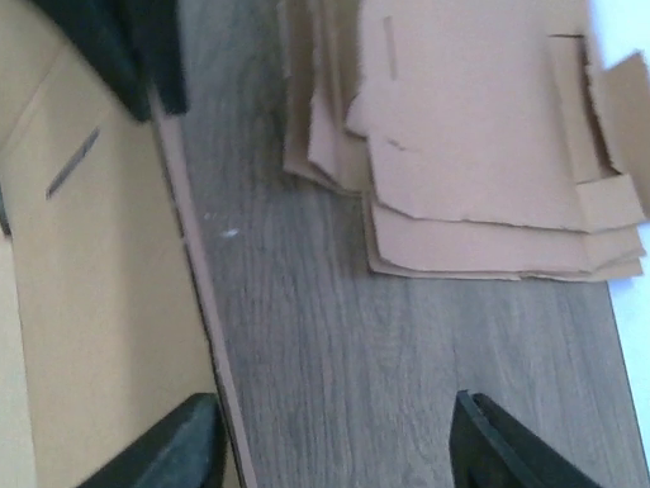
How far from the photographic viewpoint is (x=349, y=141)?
36.7cm

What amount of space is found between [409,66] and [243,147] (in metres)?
0.184

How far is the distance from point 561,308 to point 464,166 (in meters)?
0.180

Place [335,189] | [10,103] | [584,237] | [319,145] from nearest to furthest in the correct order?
1. [10,103]
2. [319,145]
3. [335,189]
4. [584,237]

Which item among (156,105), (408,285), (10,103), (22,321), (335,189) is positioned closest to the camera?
(156,105)

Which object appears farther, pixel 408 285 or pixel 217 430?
pixel 408 285

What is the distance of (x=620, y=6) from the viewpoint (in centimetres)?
57.1

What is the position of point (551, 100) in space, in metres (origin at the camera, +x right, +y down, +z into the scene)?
(0.253, -0.160, 0.546)

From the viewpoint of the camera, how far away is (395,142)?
15.53 inches

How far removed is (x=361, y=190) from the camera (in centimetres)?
36.4

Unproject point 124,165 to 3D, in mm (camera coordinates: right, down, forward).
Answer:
(-65, -25, 160)

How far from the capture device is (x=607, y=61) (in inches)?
22.91

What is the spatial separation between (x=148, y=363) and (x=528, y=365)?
0.381 metres

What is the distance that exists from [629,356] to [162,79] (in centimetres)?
60.3

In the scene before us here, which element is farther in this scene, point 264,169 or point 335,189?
point 335,189

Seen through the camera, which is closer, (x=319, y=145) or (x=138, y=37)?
(x=138, y=37)

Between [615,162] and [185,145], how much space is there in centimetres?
44.8

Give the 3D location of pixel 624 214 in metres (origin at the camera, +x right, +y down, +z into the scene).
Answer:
(0.318, -0.031, 0.519)

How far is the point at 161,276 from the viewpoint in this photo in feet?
0.480

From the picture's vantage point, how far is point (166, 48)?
4.11 inches

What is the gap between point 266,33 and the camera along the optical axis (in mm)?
356

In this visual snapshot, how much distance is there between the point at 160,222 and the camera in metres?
0.147
